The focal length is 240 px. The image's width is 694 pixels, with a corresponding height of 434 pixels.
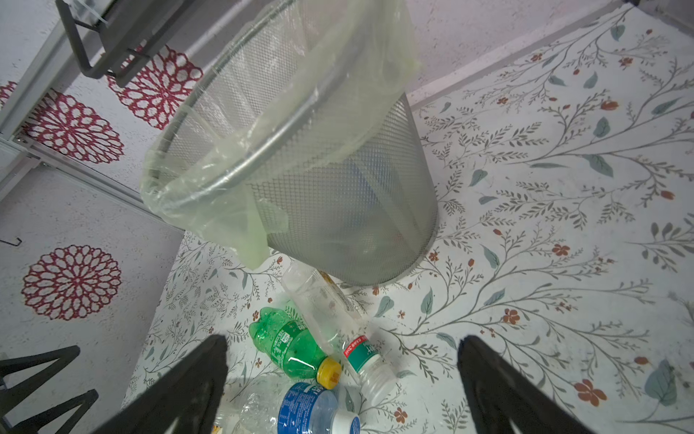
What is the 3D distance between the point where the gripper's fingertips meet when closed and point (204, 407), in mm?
49

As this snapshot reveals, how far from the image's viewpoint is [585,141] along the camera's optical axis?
31.2cm

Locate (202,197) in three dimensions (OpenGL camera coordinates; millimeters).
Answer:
(-87, 8, -149)

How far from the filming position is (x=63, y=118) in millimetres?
543

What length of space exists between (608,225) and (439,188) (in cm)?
19.1

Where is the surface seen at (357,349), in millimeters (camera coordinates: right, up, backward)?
(16, -155, -292)

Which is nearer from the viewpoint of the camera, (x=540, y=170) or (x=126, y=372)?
(x=540, y=170)

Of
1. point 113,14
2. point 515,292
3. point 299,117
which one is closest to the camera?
point 299,117

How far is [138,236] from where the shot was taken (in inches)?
29.20

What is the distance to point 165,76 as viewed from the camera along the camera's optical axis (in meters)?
0.485

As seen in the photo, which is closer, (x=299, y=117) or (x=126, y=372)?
(x=299, y=117)

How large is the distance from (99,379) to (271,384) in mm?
538

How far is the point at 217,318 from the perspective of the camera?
0.517m

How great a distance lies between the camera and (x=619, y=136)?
0.970 feet

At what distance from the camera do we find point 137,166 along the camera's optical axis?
2.175ft

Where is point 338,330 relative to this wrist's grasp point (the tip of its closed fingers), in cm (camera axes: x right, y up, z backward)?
(-0.7, -9.0, -21.1)

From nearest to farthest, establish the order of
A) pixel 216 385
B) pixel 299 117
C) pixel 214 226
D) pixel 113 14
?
pixel 216 385 < pixel 299 117 < pixel 214 226 < pixel 113 14

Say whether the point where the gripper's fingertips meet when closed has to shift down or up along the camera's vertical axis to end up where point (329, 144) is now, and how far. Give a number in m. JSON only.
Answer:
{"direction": "up", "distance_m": 0.090}

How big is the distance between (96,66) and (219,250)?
0.413m

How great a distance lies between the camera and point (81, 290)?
602 millimetres

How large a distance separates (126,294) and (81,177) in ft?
1.044

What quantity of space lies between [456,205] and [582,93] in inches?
8.95

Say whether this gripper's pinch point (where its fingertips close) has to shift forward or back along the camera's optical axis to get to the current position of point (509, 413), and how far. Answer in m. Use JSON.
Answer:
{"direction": "back", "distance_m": 0.027}

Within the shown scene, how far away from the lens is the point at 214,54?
1.503 ft

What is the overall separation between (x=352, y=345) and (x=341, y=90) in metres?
0.269

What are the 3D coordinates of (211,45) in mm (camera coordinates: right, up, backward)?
(-245, 286, -445)

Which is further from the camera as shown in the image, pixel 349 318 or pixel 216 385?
pixel 349 318
